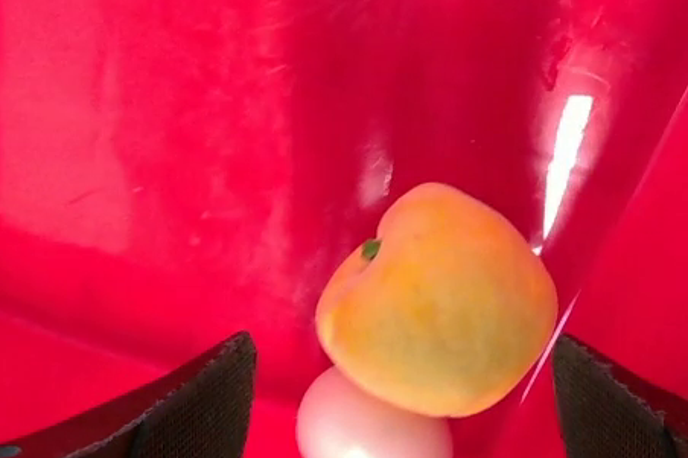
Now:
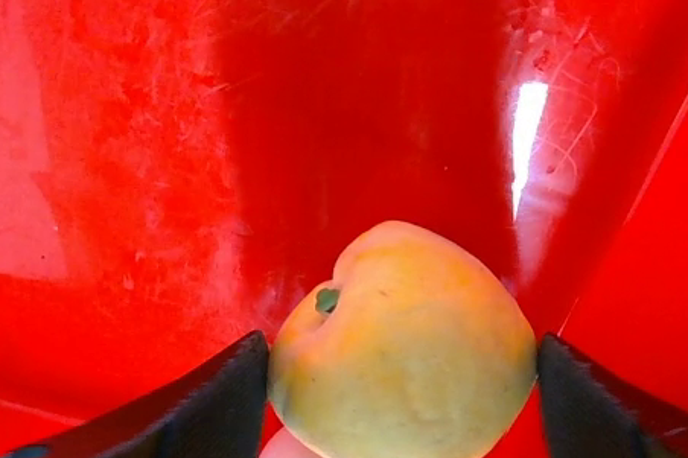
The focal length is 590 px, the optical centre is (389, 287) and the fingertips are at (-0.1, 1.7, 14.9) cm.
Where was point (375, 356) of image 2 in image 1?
[410, 291]
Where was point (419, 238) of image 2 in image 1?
[452, 194]
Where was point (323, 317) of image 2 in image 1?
[367, 262]
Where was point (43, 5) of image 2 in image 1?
out of view
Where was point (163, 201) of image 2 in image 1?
[227, 167]
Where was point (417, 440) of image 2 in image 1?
[445, 367]
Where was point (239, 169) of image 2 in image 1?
[294, 140]
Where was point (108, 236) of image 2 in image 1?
[179, 198]
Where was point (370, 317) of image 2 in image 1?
[406, 257]
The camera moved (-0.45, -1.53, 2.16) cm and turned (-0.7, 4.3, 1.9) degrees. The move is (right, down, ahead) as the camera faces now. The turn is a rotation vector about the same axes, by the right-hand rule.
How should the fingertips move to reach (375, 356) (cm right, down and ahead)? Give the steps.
In image 1: (410, 291)
Lens distortion: small
With the camera's turn undone = (410, 291) rotated by (0.7, -4.3, -1.9) degrees = (366, 284)
Shift in y = 284 - 356 = -72 px
Pixels from centre = 284 - 287 = -3 px
Depth = (focal length · move down - pixels from centre · move ahead) / shift = (590 · (-1.53) - (-3) · 2.16) / (-72) = (-902.7 - (-6.48)) / (-72) = -896.22 / (-72) = 12.4 cm
Right of the camera = (x - centre x) · depth / focal length = (375 - 389) · 12.4 / 590 = -0.3 cm
Down from the camera = (y - centre y) · depth / focal length = (356 - 287) · 12.4 / 590 = 1.5 cm
From the fingertips = (right, down, depth) - fingertips = (-0.3, 1.5, 12.4) - (-0.1, 1.7, 14.9) = (-0.2, -0.2, -2.5) cm
Between the fingers? no
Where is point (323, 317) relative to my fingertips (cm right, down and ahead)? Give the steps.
In image 1: (367, 262)
Lens distortion: small
With the camera's turn undone = (367, 262) rotated by (0.7, -4.3, -1.9) degrees = (321, 256)
Shift in y = 256 - 317 = -61 px
Pixels from centre = 256 - 287 = -31 px
Depth = (focal length · move down - pixels from centre · move ahead) / shift = (590 · (-1.53) - (-31) · 2.16) / (-61) = (-902.7 - (-66.96)) / (-61) = -835.74 / (-61) = 13.7 cm
Right of the camera = (x - centre x) · depth / focal length = (323 - 389) · 13.7 / 590 = -1.5 cm
Down from the camera = (y - centre y) · depth / focal length = (317 - 287) · 13.7 / 590 = 0.7 cm
From the fingertips = (right, down, depth) - fingertips = (-1.5, 0.7, 13.7) - (-0.1, 1.7, 14.9) = (-1.4, -1.0, -1.2) cm
Between the fingers? maybe
